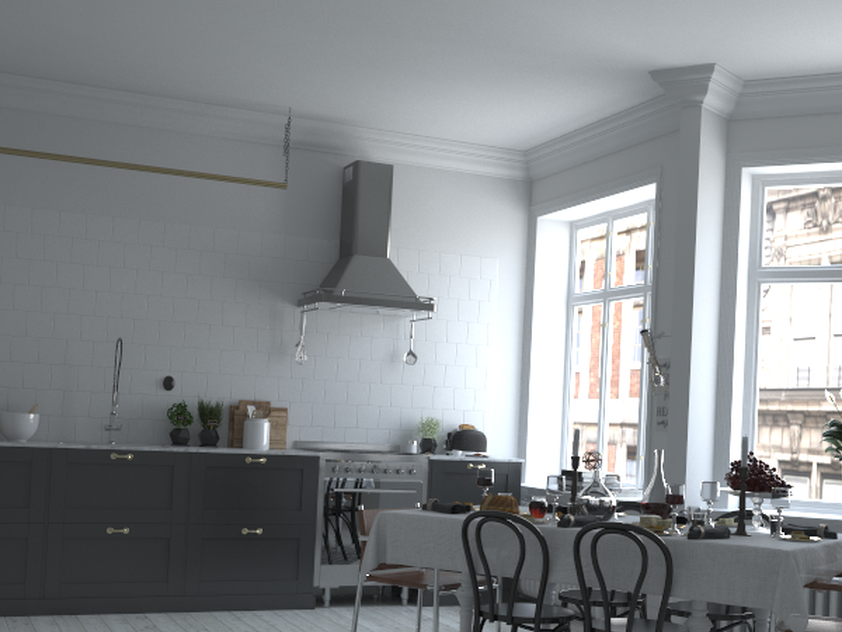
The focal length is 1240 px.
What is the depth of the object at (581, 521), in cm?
548.7
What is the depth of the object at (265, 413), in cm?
867.0
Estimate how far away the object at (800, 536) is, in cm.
531.1
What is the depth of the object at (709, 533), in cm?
518.8
